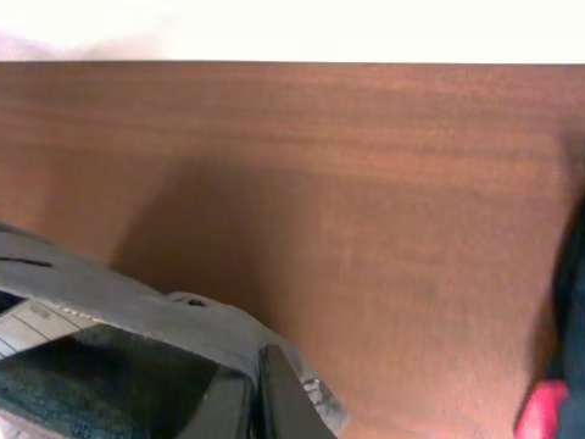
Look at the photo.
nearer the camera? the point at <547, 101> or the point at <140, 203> the point at <547, 101>
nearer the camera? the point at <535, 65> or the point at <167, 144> the point at <535, 65>
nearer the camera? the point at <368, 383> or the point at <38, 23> the point at <368, 383>
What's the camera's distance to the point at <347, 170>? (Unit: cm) 47.5 centimeters
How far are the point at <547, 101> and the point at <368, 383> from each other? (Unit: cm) 35.2 centimeters
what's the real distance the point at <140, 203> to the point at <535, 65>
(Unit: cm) 50.2 centimeters
